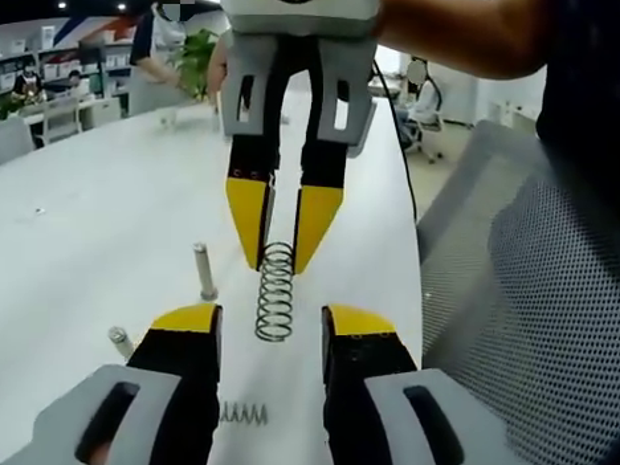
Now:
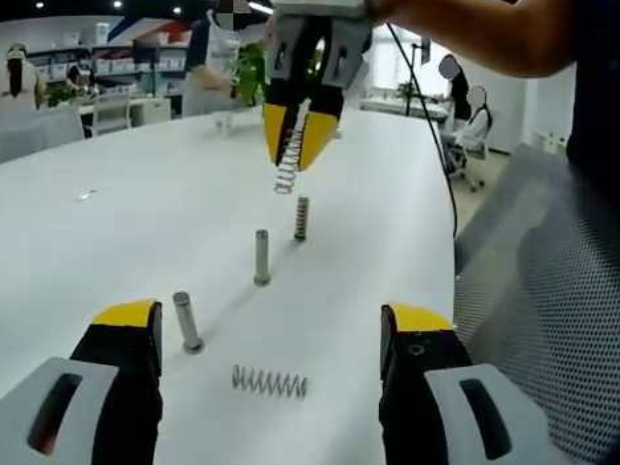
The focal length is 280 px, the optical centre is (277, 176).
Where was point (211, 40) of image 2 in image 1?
[155, 33]
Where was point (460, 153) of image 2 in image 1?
[415, 127]
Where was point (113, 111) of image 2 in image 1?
[63, 117]
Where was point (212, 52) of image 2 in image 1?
[157, 45]
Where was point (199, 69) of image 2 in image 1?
[144, 62]
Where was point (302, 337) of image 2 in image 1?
[256, 356]
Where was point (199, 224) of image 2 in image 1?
[142, 236]
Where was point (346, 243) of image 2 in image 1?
hidden
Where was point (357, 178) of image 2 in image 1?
hidden
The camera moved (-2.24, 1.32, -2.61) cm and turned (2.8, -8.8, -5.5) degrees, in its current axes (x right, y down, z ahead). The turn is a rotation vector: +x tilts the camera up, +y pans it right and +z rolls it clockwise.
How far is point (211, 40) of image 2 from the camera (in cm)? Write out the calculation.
Same point in image 1: (155, 33)
Lens distortion: too large to triangulate
Depth by eye ≈ 130.3 cm
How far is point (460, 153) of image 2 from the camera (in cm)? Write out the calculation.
Same point in image 1: (415, 127)
Lens distortion: too large to triangulate
Depth by eye ≈ 272.6 cm
